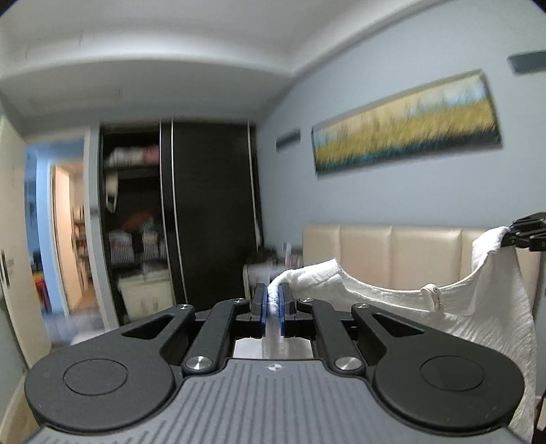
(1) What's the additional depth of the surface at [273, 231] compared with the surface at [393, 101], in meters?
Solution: How much farther the surface at [273, 231] is than the surface at [393, 101] from the camera: 1.42 m.
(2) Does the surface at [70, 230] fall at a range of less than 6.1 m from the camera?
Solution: yes
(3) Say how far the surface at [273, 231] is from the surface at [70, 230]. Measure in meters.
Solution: The Euclidean distance from the surface at [273, 231] to the surface at [70, 230] measures 3.12 m.
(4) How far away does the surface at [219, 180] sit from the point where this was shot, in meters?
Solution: The surface at [219, 180] has a depth from the camera of 2.58 m.
